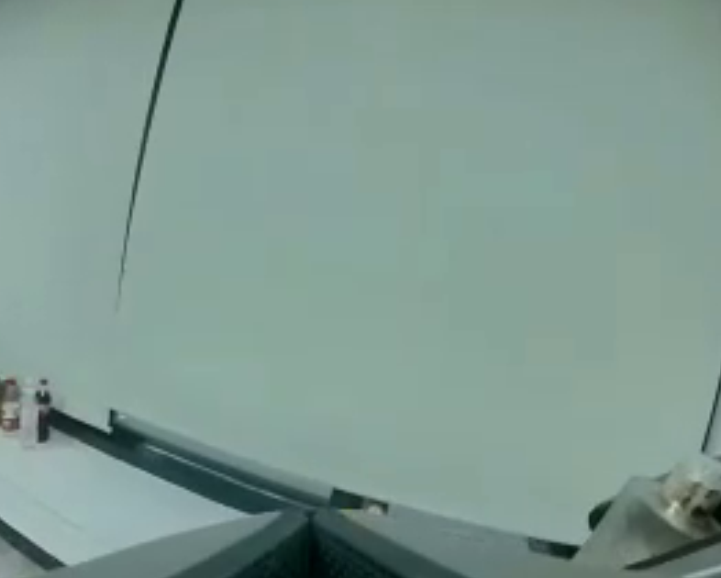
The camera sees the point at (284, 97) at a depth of 111.2 centimetres.
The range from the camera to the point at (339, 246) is 106.3 centimetres.
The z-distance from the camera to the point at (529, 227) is 98.7 centimetres.
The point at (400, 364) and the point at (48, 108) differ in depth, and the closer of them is the point at (400, 364).
